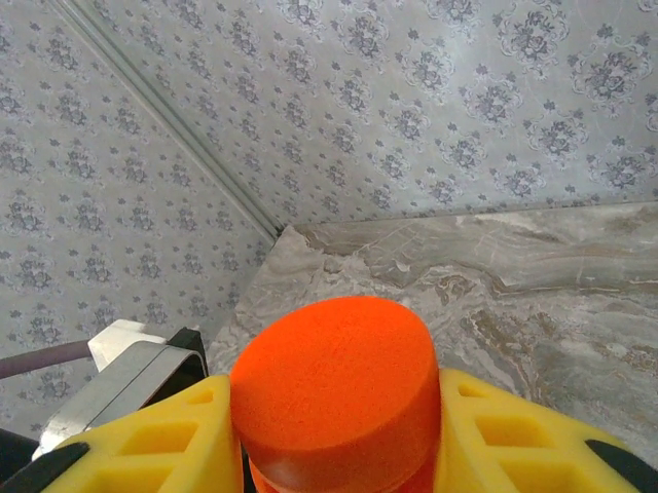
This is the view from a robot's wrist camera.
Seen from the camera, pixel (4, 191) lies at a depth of 576 mm.
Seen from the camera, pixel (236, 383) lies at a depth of 93 mm.
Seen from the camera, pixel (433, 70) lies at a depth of 478 mm.
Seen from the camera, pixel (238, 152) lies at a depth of 779 mm.
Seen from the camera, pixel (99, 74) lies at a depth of 671 mm.
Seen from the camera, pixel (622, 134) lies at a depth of 441 mm.
